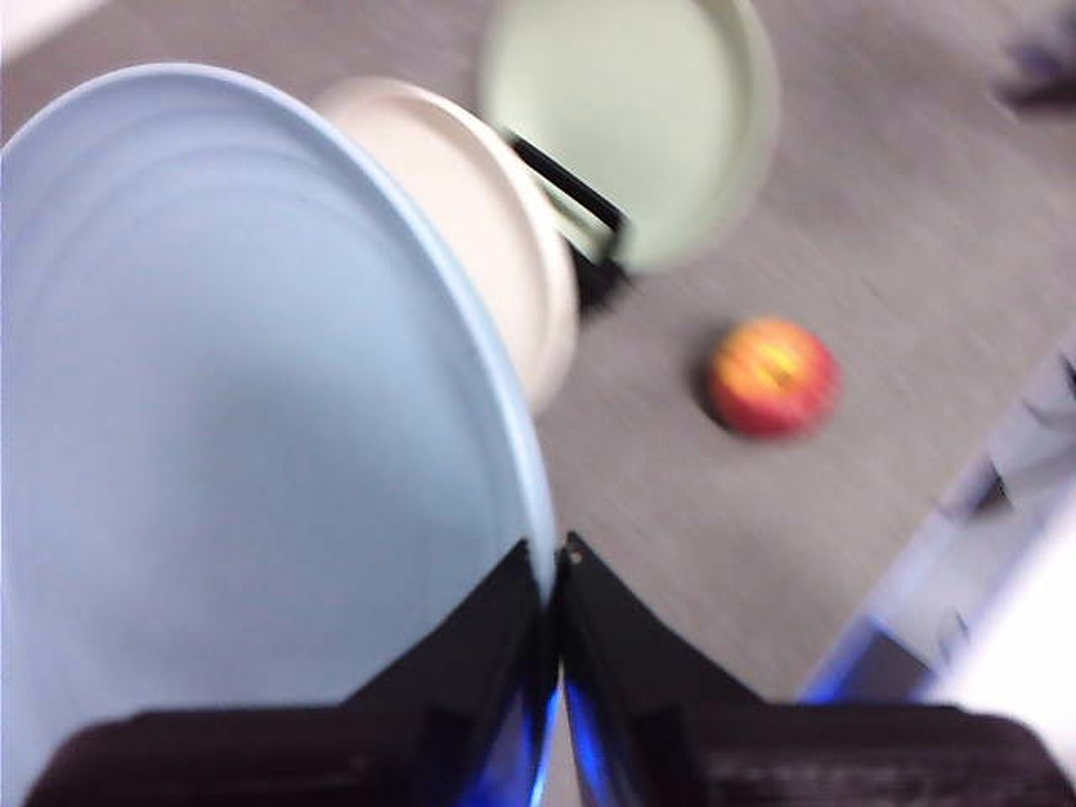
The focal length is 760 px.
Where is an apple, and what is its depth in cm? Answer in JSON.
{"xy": [775, 377], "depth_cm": 47.3}
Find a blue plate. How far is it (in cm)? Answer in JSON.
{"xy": [271, 446], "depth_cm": 17.1}
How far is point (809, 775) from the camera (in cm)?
5.2
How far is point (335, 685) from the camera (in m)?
0.168
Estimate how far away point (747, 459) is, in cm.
49.3
